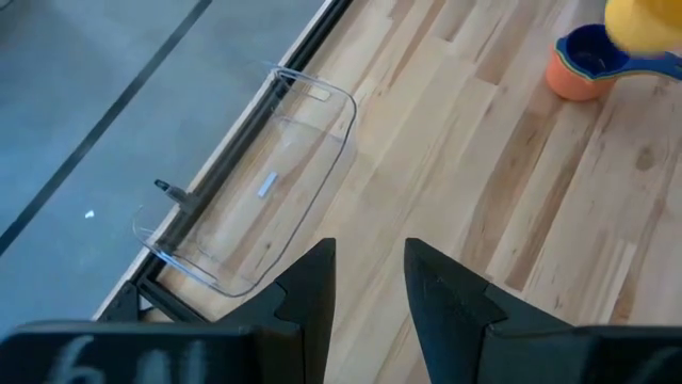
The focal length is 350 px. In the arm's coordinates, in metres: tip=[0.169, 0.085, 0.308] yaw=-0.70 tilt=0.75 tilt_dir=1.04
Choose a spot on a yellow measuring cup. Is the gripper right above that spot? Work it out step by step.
Yellow measuring cup: at (643, 21)
Where the gripper would land: (397, 313)
Error right in the image ≈ 0.205 m
Error up in the image ≈ 0.200 m
Image right, in the arm's axes = (cos(yaw), sin(yaw)) = (cos(-0.70), sin(-0.70)) = (0.765, -0.644)
Image up, in the arm's axes = (-sin(yaw), cos(yaw)) = (0.644, 0.765)
Move = error right × image right + error up × image up = 0.205 × (0.765, -0.644) + 0.200 × (0.644, 0.765) = (0.286, 0.021) m
Goal = tip + move = (0.169, 0.085) + (0.286, 0.021) = (0.455, 0.106) m
Distance to move = √(0.286² + 0.021²) = 0.287 m
Lined up (within 0.02 m)? 0.287 ≥ 0.02, so no
